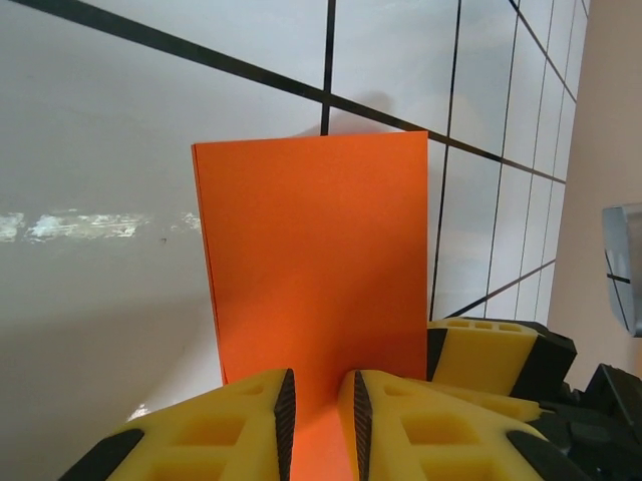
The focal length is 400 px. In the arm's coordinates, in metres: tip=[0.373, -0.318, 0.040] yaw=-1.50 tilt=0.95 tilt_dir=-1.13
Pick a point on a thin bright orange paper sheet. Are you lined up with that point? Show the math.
Thin bright orange paper sheet: pixel (315, 220)
Spot straight below the gripper: (242, 354)
Error right in the picture ≈ 0.027 m
Error up in the picture ≈ 0.036 m
Picture right, in the arm's axes = (cos(yaw), sin(yaw)) = (cos(-1.50), sin(-1.50)) = (0.071, -0.997)
Picture up, in the arm's axes = (-sin(yaw), cos(yaw)) = (0.997, 0.071)
Move = error right × picture right + error up × picture up = 0.027 × (0.071, -0.997) + 0.036 × (0.997, 0.071) = (0.038, -0.024) m
Target = tip + move = (0.373, -0.318) + (0.038, -0.024) = (0.411, -0.342) m
Distance to move = √(0.038² + (-0.024)²) = 0.045 m
Lined up (within 0.02 m)? 0.045 ≥ 0.02, so no
